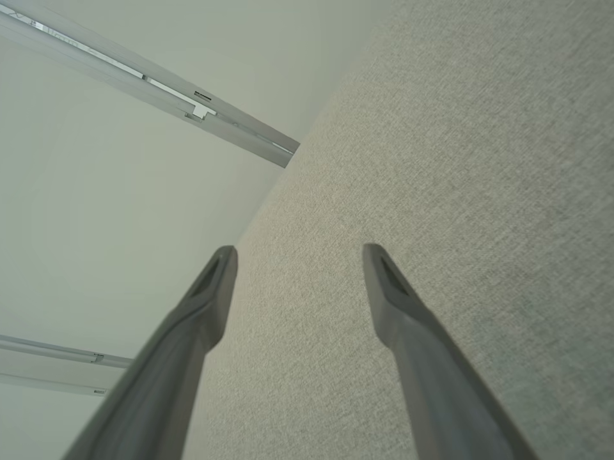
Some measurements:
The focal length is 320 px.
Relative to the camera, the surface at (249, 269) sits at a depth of 388 mm.
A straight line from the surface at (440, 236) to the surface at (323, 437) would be 141 mm long.
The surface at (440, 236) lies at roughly 174 mm from the camera.
